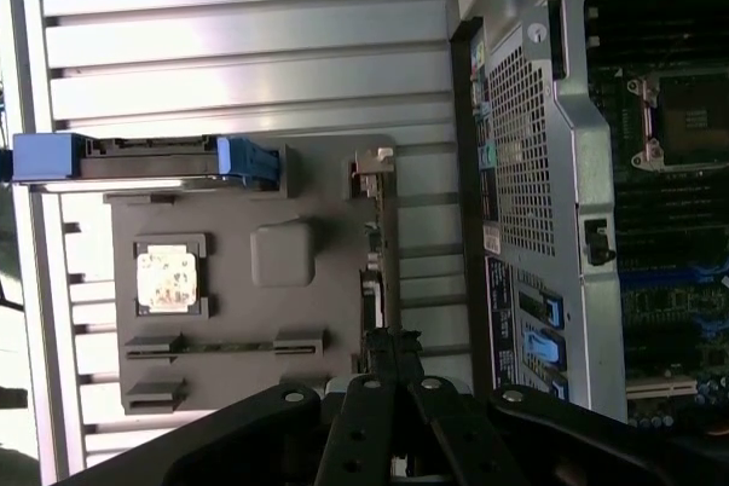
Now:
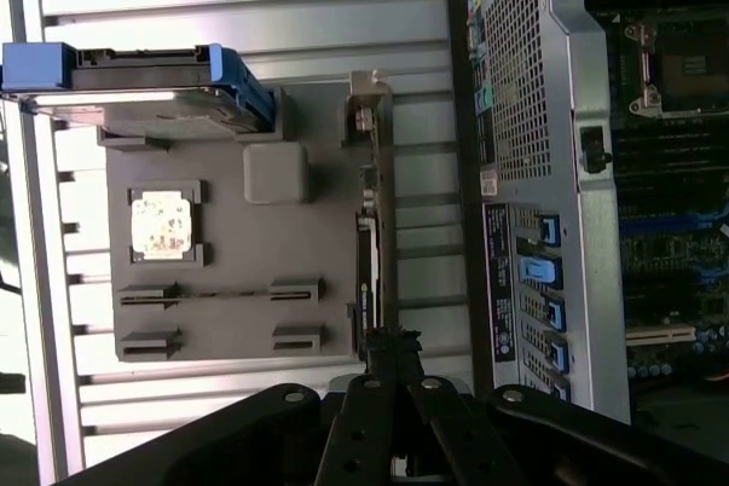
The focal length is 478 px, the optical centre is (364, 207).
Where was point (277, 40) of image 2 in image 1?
[282, 92]
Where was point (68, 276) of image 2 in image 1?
[74, 324]
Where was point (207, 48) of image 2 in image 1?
[214, 138]
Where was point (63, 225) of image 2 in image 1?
[69, 275]
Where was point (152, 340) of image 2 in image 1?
[158, 393]
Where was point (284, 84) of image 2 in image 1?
[289, 136]
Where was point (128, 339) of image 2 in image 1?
[134, 392]
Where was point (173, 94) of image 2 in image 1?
[180, 182]
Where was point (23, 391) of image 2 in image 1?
[25, 405]
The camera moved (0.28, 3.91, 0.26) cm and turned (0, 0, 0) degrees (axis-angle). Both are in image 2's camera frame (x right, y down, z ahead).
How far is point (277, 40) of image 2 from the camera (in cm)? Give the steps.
Same point in image 1: (282, 92)
Lens distortion: small
Without the rotation = (282, 92) rotated by (0, 0, 0) degrees = (282, 92)
Parallax in y = 92 - 40 = 52 px
Pixels from centre = 92 - 207 = -115 px
Depth = (focal length × move down - pixels from centre × move ahead) / parallax = (478 × 3.91 - (-115) × 0.26) / 52 = (1868.98 - (-29.9)) / 52 = 1898.88 / 52 = 36.5 cm
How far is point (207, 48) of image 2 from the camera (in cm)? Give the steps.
Same point in image 1: (214, 138)
Lens distortion: small
Without the rotation = (214, 138) rotated by (0, 0, 0) degrees = (214, 138)
Parallax in y = 138 - 48 = 90 px
Pixels from centre = 138 - 207 = -69 px
Depth = (focal length × move down - pixels from centre × move ahead) / parallax = (478 × 3.91 - (-69) × 0.26) / 90 = (1868.98 - (-17.94)) / 90 = 1886.92 / 90 = 21.0 cm
